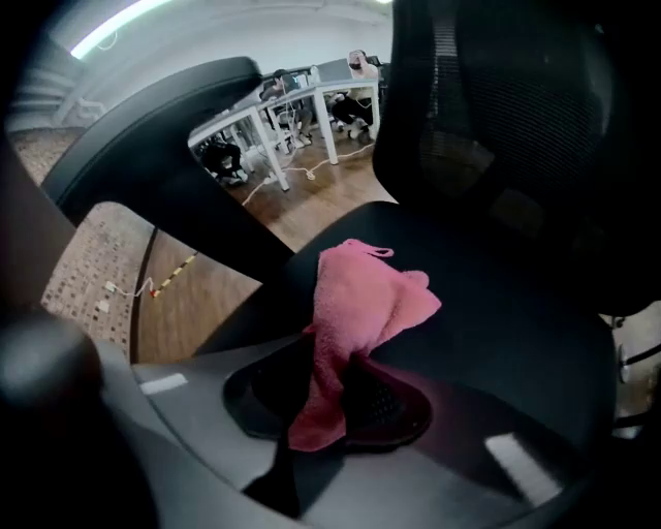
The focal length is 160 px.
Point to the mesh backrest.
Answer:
(516, 104)

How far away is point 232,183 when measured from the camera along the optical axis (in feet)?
5.492

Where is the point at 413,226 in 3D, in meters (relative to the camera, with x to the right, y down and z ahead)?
(0.096, -0.041, 0.166)

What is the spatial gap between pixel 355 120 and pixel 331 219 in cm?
167.2

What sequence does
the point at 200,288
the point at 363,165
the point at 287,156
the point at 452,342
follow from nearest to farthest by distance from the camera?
the point at 452,342
the point at 200,288
the point at 363,165
the point at 287,156

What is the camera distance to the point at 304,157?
166.7 cm

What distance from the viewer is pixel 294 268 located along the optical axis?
0.154 m

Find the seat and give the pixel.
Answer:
[506,311]

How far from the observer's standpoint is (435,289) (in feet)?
0.396

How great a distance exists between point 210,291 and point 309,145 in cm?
222.1

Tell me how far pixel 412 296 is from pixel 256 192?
1706 mm

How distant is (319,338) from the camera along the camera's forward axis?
102 mm

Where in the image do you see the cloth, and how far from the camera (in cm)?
(365, 299), 10.9 cm

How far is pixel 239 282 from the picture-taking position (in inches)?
32.95

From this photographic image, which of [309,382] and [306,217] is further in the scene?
[306,217]

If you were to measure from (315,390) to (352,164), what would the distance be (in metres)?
1.586

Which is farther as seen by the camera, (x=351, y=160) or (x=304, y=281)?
(x=351, y=160)

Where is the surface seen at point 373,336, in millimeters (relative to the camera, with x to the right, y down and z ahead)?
(31, 54, 106)

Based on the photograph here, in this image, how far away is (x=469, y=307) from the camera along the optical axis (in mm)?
104

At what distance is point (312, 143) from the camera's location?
1.952 metres
